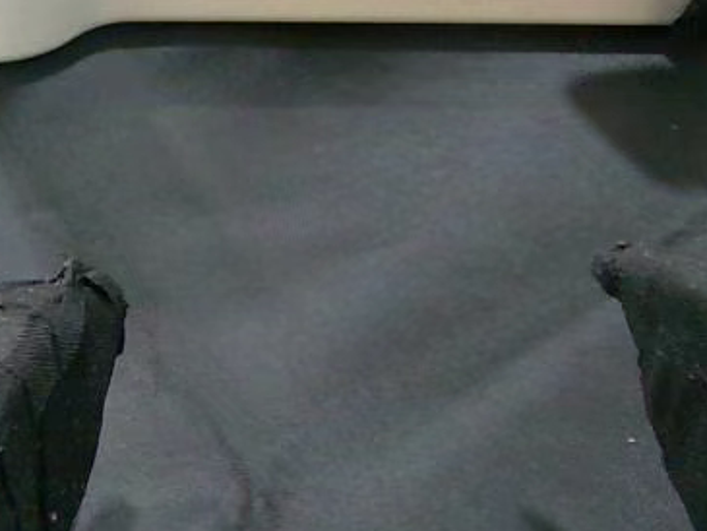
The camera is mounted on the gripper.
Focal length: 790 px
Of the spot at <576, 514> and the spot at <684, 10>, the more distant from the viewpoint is the spot at <684, 10>.
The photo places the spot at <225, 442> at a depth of 150 millimetres.
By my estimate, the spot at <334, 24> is 240 millimetres from the camera.
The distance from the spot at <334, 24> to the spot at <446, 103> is 46 millimetres.
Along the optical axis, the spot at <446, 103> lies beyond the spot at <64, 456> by 145 millimetres.
